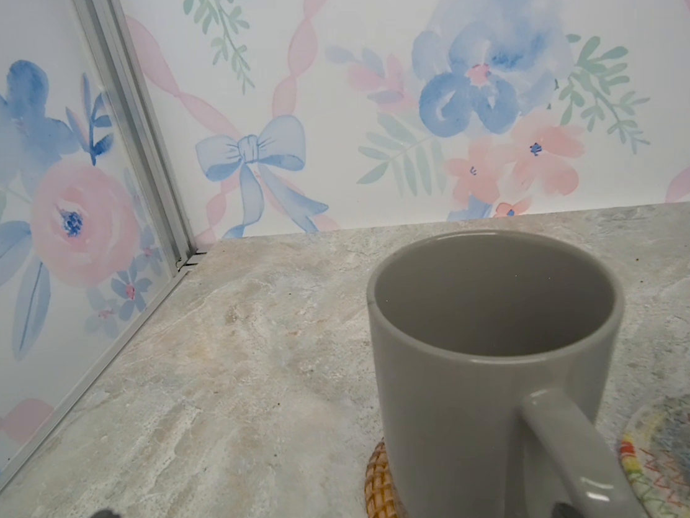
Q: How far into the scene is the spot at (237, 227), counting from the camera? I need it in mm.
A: Around 569 mm.
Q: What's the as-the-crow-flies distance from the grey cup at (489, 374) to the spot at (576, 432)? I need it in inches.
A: Around 0.9 in.
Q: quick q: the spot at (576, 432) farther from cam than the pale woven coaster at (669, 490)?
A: Nope.
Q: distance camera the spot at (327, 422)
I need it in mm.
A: Around 257 mm.
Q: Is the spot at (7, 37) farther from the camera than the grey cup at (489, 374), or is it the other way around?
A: The spot at (7, 37).
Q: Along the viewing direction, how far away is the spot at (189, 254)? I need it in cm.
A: Around 56.9 cm.
